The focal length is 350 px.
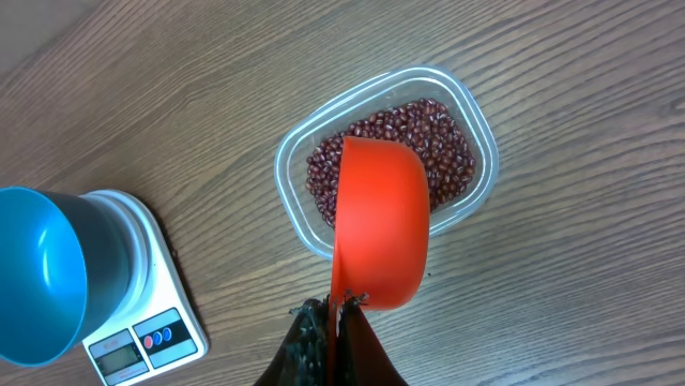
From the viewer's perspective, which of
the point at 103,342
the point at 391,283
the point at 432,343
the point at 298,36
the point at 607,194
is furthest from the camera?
the point at 103,342

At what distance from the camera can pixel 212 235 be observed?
0.379 metres

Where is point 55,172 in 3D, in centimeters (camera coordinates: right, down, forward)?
(-36.8, -2.5, 44.4)

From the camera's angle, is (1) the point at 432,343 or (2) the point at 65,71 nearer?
(1) the point at 432,343

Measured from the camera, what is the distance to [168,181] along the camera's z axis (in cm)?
39.4

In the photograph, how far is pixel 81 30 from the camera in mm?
427

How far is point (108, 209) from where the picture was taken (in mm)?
362

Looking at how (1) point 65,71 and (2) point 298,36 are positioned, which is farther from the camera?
(1) point 65,71

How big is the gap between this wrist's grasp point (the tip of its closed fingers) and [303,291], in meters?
0.267

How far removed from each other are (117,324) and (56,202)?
0.164 m

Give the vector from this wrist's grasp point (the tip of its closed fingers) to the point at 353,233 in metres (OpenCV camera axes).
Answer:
(0.004, -0.023, 0.001)

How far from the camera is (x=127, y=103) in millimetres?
409

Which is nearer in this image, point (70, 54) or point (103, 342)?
point (103, 342)

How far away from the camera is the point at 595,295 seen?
0.280 metres

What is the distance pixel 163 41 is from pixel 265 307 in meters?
0.319

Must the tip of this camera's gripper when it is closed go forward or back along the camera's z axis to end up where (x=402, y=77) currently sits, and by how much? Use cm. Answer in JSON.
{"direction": "forward", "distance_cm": 15.6}

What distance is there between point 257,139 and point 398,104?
0.155m

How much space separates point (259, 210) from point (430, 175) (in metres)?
0.182

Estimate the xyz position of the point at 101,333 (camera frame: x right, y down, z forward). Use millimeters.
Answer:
(-276, 165, 398)

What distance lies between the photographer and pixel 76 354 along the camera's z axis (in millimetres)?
440

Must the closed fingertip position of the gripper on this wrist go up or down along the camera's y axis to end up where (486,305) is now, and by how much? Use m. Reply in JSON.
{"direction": "down", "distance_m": 0.065}

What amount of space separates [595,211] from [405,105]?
0.177 metres

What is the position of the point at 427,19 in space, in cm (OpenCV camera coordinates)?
(7.9, -15.5, 31.2)

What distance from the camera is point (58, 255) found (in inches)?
15.14

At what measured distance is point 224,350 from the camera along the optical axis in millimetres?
378

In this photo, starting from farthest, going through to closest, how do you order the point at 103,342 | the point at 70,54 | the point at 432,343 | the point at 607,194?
the point at 70,54, the point at 103,342, the point at 432,343, the point at 607,194

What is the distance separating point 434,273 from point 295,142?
17.0 cm
